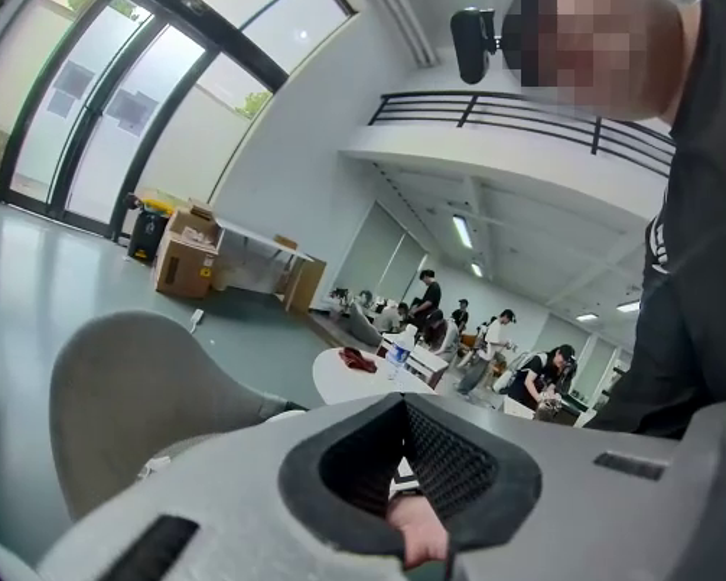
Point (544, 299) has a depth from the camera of 12.4 ft.
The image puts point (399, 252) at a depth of 16.1 ft.
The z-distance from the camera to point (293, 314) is 10.0 ft.
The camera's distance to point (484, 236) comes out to 11.1 ft.
